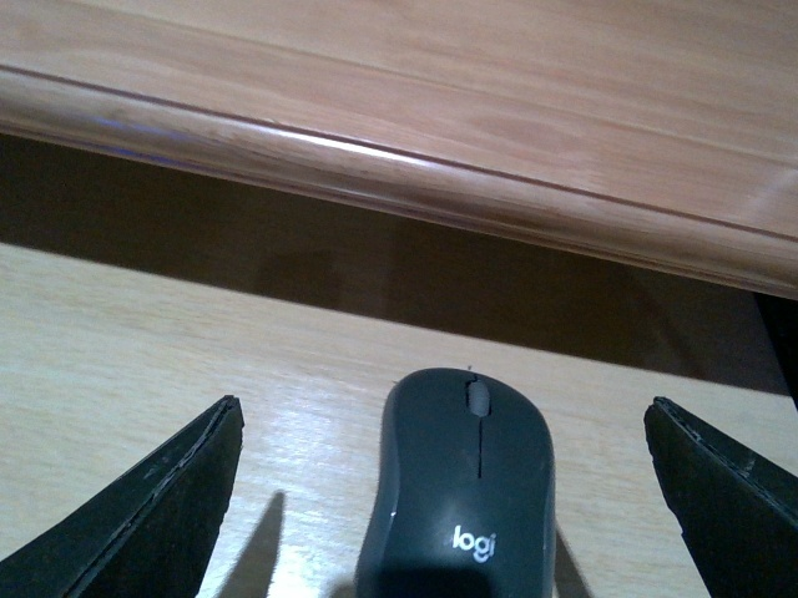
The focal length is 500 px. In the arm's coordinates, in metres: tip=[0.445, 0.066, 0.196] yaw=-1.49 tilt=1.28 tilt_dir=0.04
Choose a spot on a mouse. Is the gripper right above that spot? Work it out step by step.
Mouse: at (454, 497)
Spot straight below the gripper: (409, 489)
Gap right in the picture: about 0.012 m
Gap up in the picture: about -0.002 m
Picture right, in the arm's axes = (cos(yaw), sin(yaw)) = (cos(-1.49), sin(-1.49)) = (0.081, -0.997)
Picture up, in the arm's axes = (-sin(yaw), cos(yaw)) = (0.997, 0.081)
Move = gap right * picture right + gap up * picture up = 0.012 * (0.081, -0.997) + (-0.002) * (0.997, 0.081) = (-0.001, -0.012) m
Target = tip + move = (0.445, 0.066) + (-0.001, -0.012) = (0.444, 0.054) m
Length of the move = sqrt((-0.001)^2 + (-0.012)^2) = 0.012 m
Lined up (within 0.02 m)? 0.012 < 0.02, so yes
